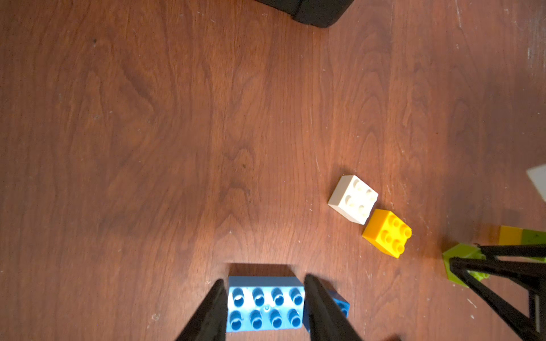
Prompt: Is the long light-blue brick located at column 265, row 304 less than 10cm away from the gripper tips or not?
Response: yes

